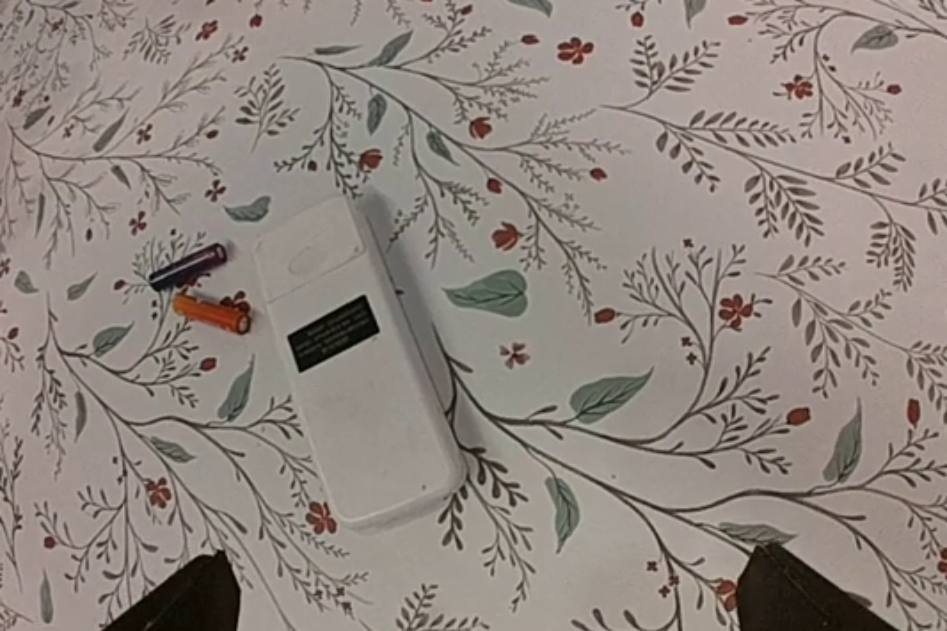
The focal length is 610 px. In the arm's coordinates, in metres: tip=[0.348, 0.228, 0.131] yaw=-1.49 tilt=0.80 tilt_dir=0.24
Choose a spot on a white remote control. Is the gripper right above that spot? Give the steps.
White remote control: at (388, 454)
Going straight down, the gripper lands at: (541, 542)
Gap right in the picture ≈ -0.053 m
Gap up in the picture ≈ 0.033 m
Picture right, in the arm's axes = (cos(yaw), sin(yaw)) = (cos(-1.49), sin(-1.49)) = (0.081, -0.997)
Picture up, in the arm's axes = (-sin(yaw), cos(yaw)) = (0.997, 0.081)
Move = gap right * picture right + gap up * picture up = -0.053 * (0.081, -0.997) + 0.033 * (0.997, 0.081) = (0.029, 0.056) m
Target = tip + move = (0.348, 0.228) + (0.029, 0.056) = (0.377, 0.284) m
Length of the move = sqrt(0.029^2 + 0.056^2) = 0.063 m
Lined up (within 0.02 m)? 0.063 >= 0.02, so no
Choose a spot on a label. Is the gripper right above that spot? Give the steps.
Label: at (352, 324)
Going straight down, the gripper lands at: (541, 542)
Gap right in the picture ≈ -0.067 m
Gap up in the picture ≈ 0.084 m
Picture right, in the arm's axes = (cos(yaw), sin(yaw)) = (cos(-1.49), sin(-1.49)) = (0.081, -0.997)
Picture up, in the arm's axes = (-sin(yaw), cos(yaw)) = (0.997, 0.081)
Move = gap right * picture right + gap up * picture up = -0.067 * (0.081, -0.997) + 0.084 * (0.997, 0.081) = (0.078, 0.074) m
Target = tip + move = (0.348, 0.228) + (0.078, 0.074) = (0.426, 0.302) m
Length of the move = sqrt(0.078^2 + 0.074^2) = 0.108 m
Lined up (within 0.02 m)? 0.108 >= 0.02, so no
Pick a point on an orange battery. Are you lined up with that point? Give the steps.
Orange battery: at (230, 319)
Going straight down, the gripper lands at: (541, 542)
Gap right in the picture ≈ -0.134 m
Gap up in the picture ≈ 0.093 m
Picture right, in the arm's axes = (cos(yaw), sin(yaw)) = (cos(-1.49), sin(-1.49)) = (0.081, -0.997)
Picture up, in the arm's axes = (-sin(yaw), cos(yaw)) = (0.997, 0.081)
Move = gap right * picture right + gap up * picture up = -0.134 * (0.081, -0.997) + 0.093 * (0.997, 0.081) = (0.082, 0.141) m
Target = tip + move = (0.348, 0.228) + (0.082, 0.141) = (0.430, 0.369) m
Length of the move = sqrt(0.082^2 + 0.141^2) = 0.163 m
Lined up (within 0.02 m)? 0.163 >= 0.02, so no
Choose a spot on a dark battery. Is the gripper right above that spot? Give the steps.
Dark battery: at (182, 271)
Going straight down, the gripper lands at: (541, 542)
Gap right in the picture ≈ -0.168 m
Gap up in the picture ≈ 0.121 m
Picture right, in the arm's axes = (cos(yaw), sin(yaw)) = (cos(-1.49), sin(-1.49)) = (0.081, -0.997)
Picture up, in the arm's axes = (-sin(yaw), cos(yaw)) = (0.997, 0.081)
Move = gap right * picture right + gap up * picture up = -0.168 * (0.081, -0.997) + 0.121 * (0.997, 0.081) = (0.107, 0.177) m
Target = tip + move = (0.348, 0.228) + (0.107, 0.177) = (0.455, 0.405) m
Length of the move = sqrt(0.107^2 + 0.177^2) = 0.207 m
Lined up (within 0.02 m)? 0.207 >= 0.02, so no
